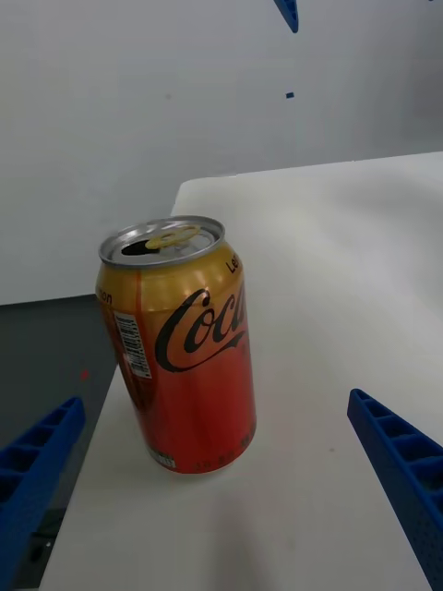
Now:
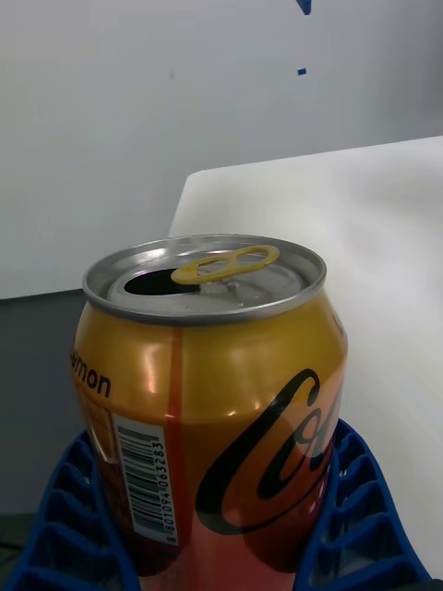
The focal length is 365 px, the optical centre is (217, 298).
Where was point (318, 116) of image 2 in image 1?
[305, 137]
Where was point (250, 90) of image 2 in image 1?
[241, 110]
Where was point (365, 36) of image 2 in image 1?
[349, 66]
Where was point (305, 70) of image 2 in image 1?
[292, 94]
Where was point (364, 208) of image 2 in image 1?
[345, 212]
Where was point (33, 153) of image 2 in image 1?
[28, 162]
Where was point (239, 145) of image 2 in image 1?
[229, 161]
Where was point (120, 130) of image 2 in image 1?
[115, 143]
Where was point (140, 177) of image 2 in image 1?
[133, 189]
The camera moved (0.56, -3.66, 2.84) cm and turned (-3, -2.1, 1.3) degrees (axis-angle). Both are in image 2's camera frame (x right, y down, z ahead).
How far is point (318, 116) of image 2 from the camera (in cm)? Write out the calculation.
Same point in image 1: (305, 137)
Lens distortion: small
Corrected for the turn = (305, 137) rotated by (3, 2.1, -1.3) degrees = (318, 110)
Disparity in y = 110 - 116 = -6 px, too small to triangulate
Depth by eye ≈ 137.4 cm
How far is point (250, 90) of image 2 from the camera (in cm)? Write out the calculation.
Same point in image 1: (241, 110)
Lens distortion: small
Corrected for the turn = (241, 110) rotated by (3, 2.1, -1.3) degrees = (251, 84)
Disparity in y = 84 - 90 = -6 px, too small to triangulate
Depth by eye ≈ 132.0 cm
